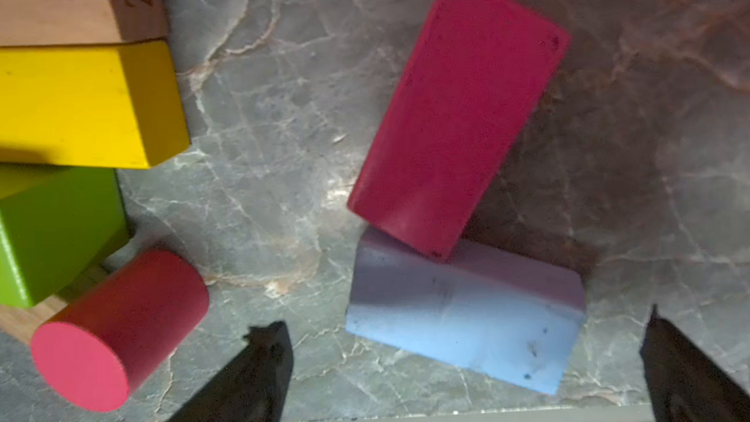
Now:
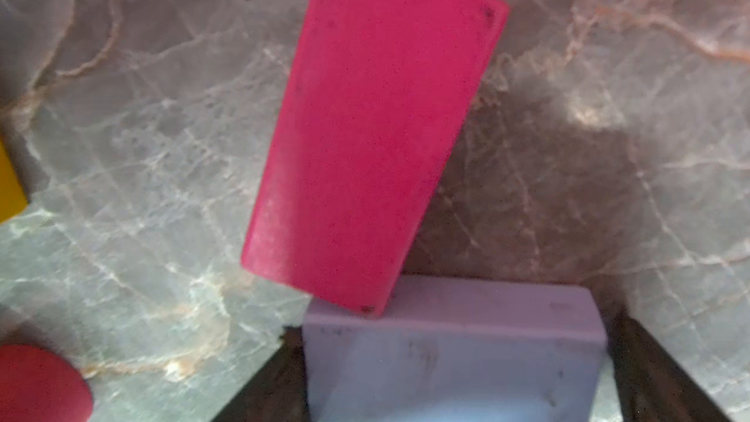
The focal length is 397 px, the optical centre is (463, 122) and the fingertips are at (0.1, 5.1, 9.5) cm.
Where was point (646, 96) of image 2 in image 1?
[674, 116]
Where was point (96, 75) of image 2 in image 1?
[254, 55]
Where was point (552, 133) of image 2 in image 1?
[593, 137]
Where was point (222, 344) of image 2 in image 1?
[312, 273]
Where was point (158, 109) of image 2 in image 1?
[294, 85]
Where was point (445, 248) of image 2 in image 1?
[495, 219]
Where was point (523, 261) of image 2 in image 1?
[558, 239]
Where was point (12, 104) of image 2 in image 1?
[192, 70]
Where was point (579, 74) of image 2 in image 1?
[620, 92]
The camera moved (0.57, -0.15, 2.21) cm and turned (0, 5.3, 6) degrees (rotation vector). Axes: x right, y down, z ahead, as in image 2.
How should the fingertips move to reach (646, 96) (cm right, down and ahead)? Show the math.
Match in image 1: (674, 116)
Lens distortion: small, but non-square pixels can throw off triangulation
Depth by eye ≈ 7.8 cm
Right of the camera = (x - centre x) × depth / focal length = (646 - 463) × 7.8 / 397 = 3.6 cm
Down from the camera = (y - centre y) × depth / focal length = (96 - 122) × 7.8 / 397 = -0.5 cm
Offset = (right, down, depth) - fingertips = (3.6, -0.5, 7.8) - (0.1, 5.1, 9.5) = (3.5, -5.6, -1.7) cm
Between the fingers? no
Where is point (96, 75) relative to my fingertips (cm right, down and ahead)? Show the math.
Match in image 1: (254, 55)
Lens distortion: small
Corrected for the turn = (254, 55) rotated by (0, -5.3, -6) degrees = (198, 77)
Parallax in x = 198 - 96 = 102 px
Pixels from centre = 198 - 463 = -265 px
Depth = (focal length × move right - pixels from centre × move ahead) / parallax = (397 × 0.57 - (-265) × 2.21) / 102 = (226.29 - (-585.65)) / 102 = 811.94 / 102 = 8.0 cm
Right of the camera = (x - centre x) × depth / focal length = (96 - 463) × 8.0 / 397 = -7.4 cm
Down from the camera = (y - centre y) × depth / focal length = (75 - 122) × 8.0 / 397 = -0.9 cm
Offset = (right, down, depth) - fingertips = (-7.4, -0.9, 8.0) - (0.1, 5.1, 9.5) = (-7.5, -6.0, -1.5) cm
Between the fingers? no
